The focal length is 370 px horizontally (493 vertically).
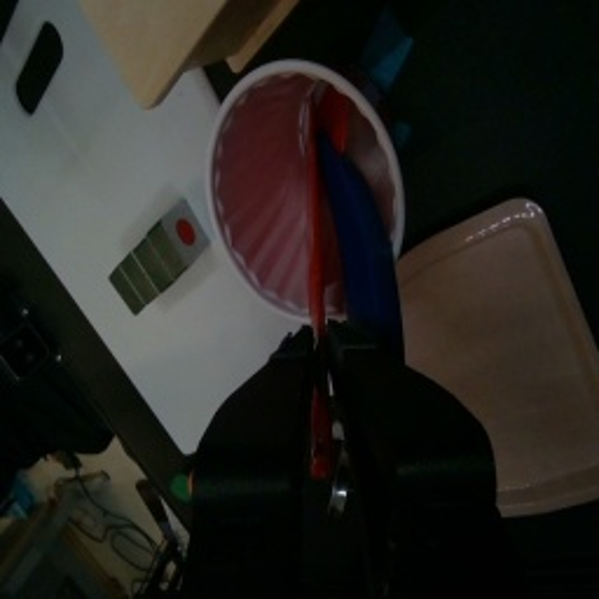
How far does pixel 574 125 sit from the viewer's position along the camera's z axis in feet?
0.743

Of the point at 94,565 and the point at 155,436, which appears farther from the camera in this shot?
the point at 94,565

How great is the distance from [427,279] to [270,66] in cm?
18.9

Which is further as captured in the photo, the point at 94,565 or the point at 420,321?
the point at 94,565

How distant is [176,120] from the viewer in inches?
12.11

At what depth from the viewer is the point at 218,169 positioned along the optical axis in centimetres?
19.5

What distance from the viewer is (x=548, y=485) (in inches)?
12.98

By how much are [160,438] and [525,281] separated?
45.0 centimetres

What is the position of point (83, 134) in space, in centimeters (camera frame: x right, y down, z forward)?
(-20.6, -11.7, 34.2)

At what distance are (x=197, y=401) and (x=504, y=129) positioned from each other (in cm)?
37.1

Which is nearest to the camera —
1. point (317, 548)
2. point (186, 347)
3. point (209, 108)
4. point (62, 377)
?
point (209, 108)

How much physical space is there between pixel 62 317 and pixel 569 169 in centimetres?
53.6

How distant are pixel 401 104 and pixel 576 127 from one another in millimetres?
108

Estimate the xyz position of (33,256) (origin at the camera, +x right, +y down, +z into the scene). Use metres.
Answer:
(-0.320, -0.039, 0.433)

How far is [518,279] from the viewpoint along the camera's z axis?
0.888 feet

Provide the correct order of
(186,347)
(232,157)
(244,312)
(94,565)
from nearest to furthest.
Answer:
(232,157)
(244,312)
(186,347)
(94,565)

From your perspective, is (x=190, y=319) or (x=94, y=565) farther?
(x=94, y=565)

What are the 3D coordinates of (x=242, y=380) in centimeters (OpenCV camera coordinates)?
(-6.6, 6.6, 40.3)

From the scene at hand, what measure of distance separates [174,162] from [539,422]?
35.9cm

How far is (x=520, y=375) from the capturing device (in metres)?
0.299

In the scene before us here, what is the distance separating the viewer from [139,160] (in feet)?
1.093

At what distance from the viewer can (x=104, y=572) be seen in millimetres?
2179

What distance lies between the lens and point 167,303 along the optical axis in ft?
1.283
